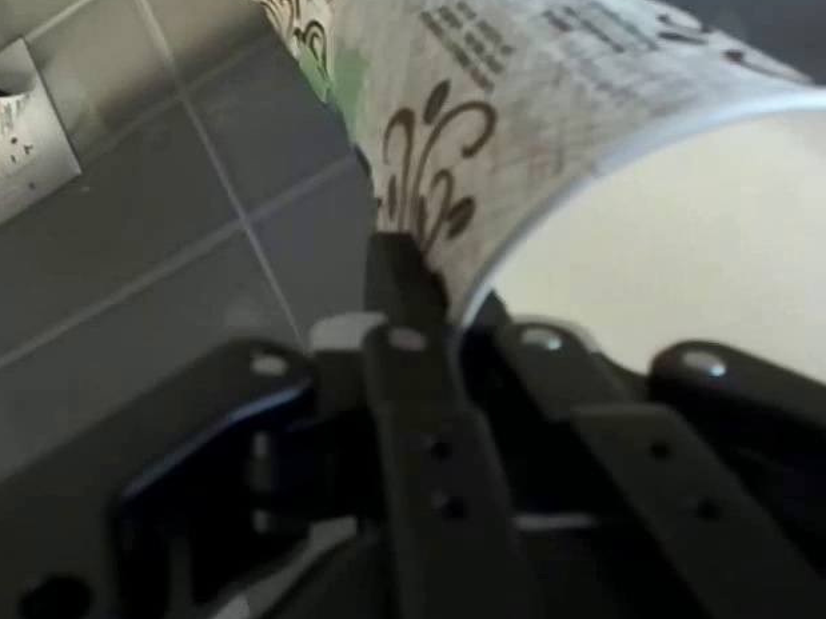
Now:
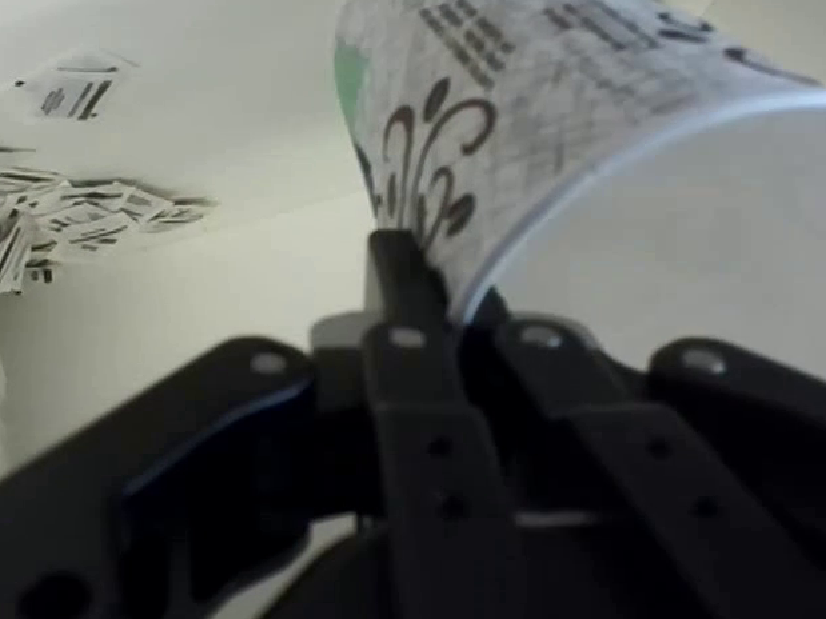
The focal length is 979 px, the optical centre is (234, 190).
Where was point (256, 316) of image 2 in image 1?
out of view
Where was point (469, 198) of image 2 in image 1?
moved
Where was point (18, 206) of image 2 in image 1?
hidden
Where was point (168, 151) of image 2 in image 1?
out of view
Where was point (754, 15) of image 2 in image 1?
out of view
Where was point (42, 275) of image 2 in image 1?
hidden
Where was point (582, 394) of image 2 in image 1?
on the gripper
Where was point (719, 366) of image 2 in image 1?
on the gripper
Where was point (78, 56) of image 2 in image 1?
out of view
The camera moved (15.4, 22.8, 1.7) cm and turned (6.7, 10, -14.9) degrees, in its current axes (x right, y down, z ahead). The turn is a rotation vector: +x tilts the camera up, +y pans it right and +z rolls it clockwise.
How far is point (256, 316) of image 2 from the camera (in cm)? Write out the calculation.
Match in image 1: out of view, so can't triangulate
Depth: about 48.3 cm
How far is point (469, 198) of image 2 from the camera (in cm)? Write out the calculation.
Match in image 1: it moved, so can't triangulate
Depth: about 14.9 cm
